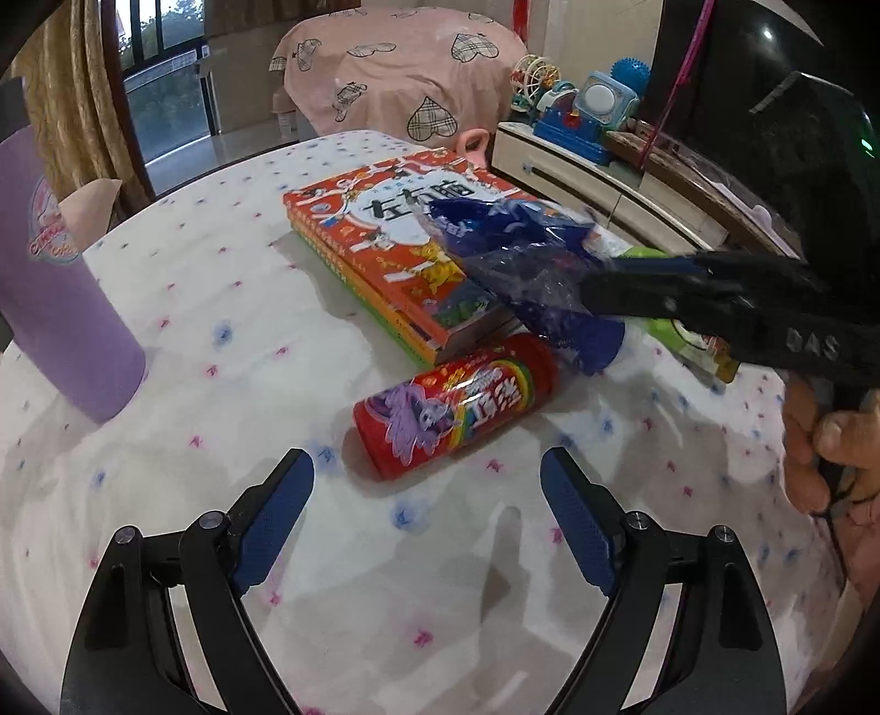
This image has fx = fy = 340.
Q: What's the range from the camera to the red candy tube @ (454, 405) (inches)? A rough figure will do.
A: 5
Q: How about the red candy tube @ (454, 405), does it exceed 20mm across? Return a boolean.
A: True
